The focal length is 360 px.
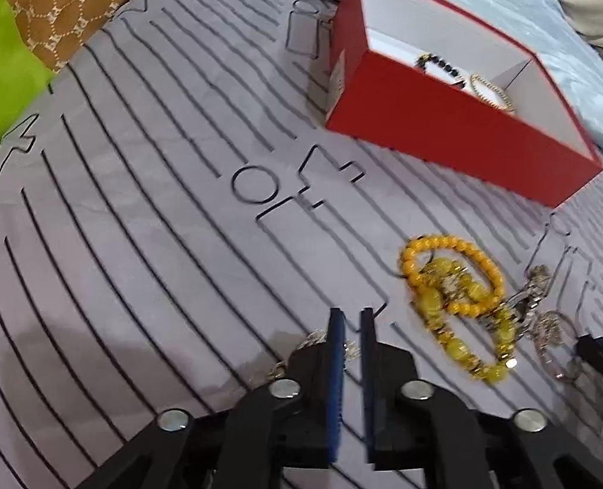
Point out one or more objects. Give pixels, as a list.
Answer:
- gold bead bracelet [495,90]
- dark bead bracelet [438,62]

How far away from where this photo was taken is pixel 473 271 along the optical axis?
8.31 inches

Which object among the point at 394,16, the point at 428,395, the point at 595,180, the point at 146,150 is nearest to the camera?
the point at 428,395

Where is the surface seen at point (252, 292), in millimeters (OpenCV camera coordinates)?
(-23, 22, 164)

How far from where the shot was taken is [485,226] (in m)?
0.232

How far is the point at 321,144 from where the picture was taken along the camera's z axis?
0.220m

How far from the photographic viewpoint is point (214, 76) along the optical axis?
0.218 metres

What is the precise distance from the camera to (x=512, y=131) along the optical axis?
0.667 ft

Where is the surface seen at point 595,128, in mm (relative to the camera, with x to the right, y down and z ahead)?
(437, -172, 394)

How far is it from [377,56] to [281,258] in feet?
0.387

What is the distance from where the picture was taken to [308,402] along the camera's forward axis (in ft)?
0.261

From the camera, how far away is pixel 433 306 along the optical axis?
7.13 inches

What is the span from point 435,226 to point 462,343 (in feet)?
0.253

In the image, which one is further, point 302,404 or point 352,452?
point 352,452

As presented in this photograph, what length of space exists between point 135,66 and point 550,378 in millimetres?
346

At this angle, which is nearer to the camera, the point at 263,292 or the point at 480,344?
the point at 263,292

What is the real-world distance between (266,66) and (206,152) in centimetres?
9.5

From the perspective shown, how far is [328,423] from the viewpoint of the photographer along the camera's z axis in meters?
0.073
